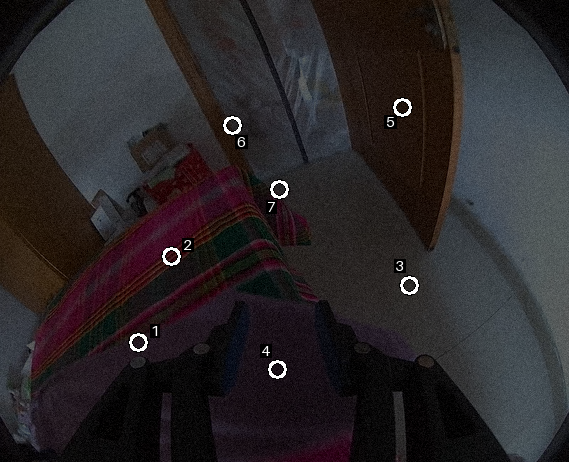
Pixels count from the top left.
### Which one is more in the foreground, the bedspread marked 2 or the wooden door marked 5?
the bedspread

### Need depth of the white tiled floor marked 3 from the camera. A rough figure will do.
about 78 centimeters

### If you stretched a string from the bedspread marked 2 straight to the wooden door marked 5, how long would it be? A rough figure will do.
about 89 centimeters

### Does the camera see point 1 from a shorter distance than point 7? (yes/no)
yes

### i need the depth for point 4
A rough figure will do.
about 12 centimeters

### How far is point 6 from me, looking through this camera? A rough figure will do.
about 119 centimeters

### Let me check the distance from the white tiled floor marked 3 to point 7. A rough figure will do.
about 101 centimeters

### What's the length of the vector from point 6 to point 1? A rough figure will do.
about 136 centimeters

